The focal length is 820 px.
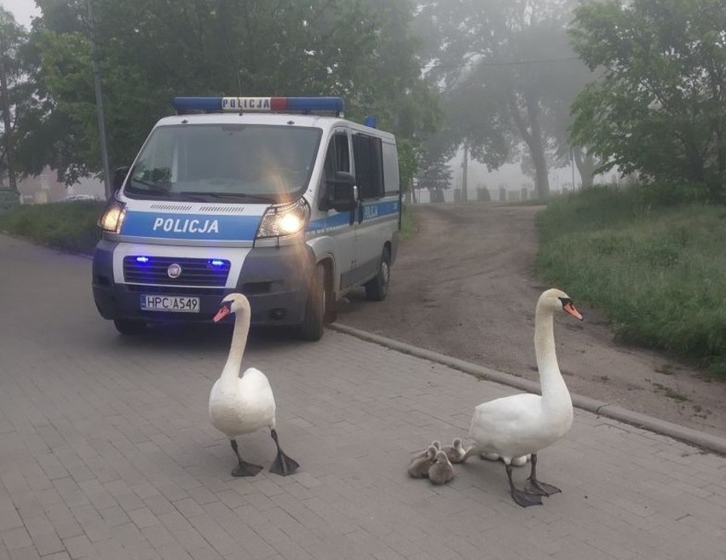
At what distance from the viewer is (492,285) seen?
1268cm

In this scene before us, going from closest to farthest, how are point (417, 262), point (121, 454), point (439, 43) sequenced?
point (121, 454) → point (417, 262) → point (439, 43)

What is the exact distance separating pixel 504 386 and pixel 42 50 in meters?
20.5

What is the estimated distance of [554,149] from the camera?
63.7 m

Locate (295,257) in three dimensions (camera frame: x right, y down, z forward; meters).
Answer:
(-0.65, -0.21, 7.90)

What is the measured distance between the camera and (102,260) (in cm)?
801

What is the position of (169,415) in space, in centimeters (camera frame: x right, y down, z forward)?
(-145, 102, 617)

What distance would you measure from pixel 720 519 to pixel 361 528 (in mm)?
1917

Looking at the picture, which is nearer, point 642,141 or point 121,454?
point 121,454

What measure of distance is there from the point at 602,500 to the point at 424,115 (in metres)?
30.4

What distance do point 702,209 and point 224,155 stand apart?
12225 millimetres

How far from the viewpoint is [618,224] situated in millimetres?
17422

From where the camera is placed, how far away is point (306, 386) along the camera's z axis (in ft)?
22.8

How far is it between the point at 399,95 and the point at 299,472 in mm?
26254

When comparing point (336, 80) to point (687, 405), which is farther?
point (336, 80)

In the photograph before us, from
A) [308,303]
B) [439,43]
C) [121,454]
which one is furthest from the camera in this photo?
[439,43]

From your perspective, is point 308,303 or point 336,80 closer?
point 308,303

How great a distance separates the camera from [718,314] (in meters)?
8.07

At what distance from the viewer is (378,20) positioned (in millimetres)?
17969

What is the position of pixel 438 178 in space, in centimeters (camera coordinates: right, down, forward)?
(586, -788, 6381)

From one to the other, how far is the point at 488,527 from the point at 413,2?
35.3 metres

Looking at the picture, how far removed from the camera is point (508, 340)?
8.91 m

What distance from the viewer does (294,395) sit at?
264 inches
